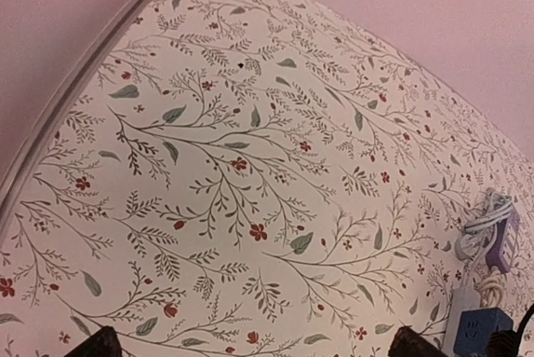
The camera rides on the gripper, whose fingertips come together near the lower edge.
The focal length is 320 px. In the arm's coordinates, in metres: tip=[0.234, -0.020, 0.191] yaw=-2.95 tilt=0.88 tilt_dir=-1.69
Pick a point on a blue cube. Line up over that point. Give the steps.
Blue cube: at (479, 322)
Spot straight below the gripper: (181, 322)
Error right in the image ~ 0.348 m
Error up in the image ~ -0.027 m
Image right, in the arm's axes = (cos(yaw), sin(yaw)) = (cos(-2.95), sin(-2.95)) = (-0.982, -0.190)
Image up, in the arm's axes = (-sin(yaw), cos(yaw)) = (0.190, -0.982)
Move = error right * image right + error up * image up = 0.348 * (-0.982, -0.190) + (-0.027) * (0.190, -0.982) = (-0.347, -0.040) m
Goal = tip + move = (0.234, -0.020) + (-0.347, -0.040) = (-0.113, -0.060) m
Length of the move = sqrt((-0.347)**2 + (-0.040)**2) = 0.349 m
Lined up before the move (within 0.02 m)? 0.349 >= 0.02, so no
